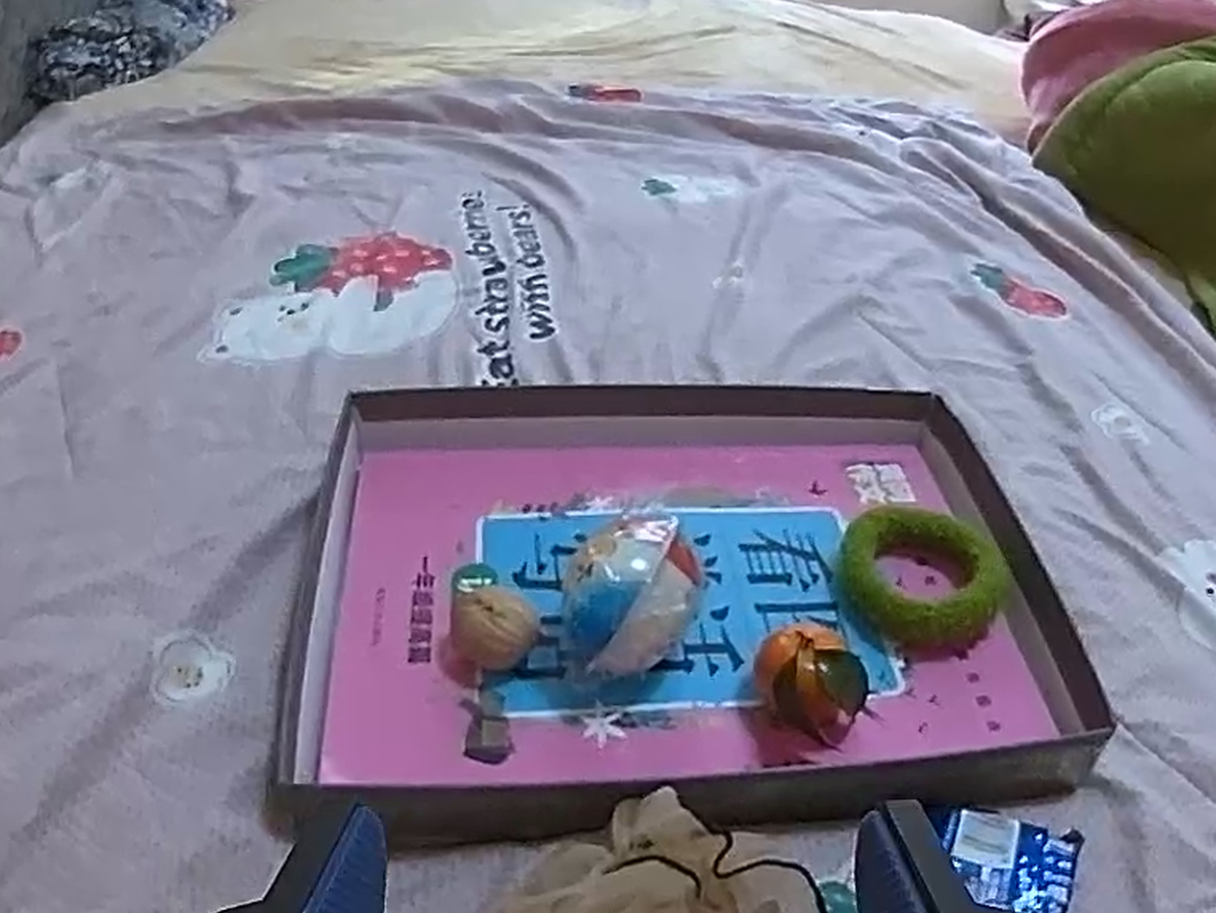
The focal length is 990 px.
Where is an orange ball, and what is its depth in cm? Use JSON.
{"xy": [809, 679], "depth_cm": 34.3}
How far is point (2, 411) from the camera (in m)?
0.467
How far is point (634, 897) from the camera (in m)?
0.256
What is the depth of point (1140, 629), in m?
0.411
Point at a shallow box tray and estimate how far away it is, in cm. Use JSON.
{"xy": [311, 683], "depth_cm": 34.7}
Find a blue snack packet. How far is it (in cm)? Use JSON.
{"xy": [1014, 859], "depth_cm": 29.2}
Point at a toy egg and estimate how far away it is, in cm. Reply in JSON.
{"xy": [634, 596], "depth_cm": 34.5}
